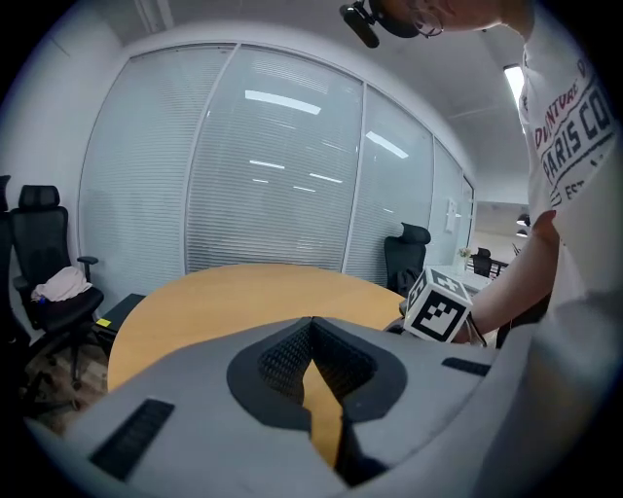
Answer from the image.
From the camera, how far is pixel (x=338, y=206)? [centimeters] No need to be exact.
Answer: 98 centimeters
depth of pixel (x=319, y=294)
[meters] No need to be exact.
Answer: 0.58 meters
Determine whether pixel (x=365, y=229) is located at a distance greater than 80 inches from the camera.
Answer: no
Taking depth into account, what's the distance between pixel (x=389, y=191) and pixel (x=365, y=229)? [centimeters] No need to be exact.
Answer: 41 centimeters
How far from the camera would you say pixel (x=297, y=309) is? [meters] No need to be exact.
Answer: 0.44 meters
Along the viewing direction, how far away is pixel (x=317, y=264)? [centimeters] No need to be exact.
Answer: 101 centimeters
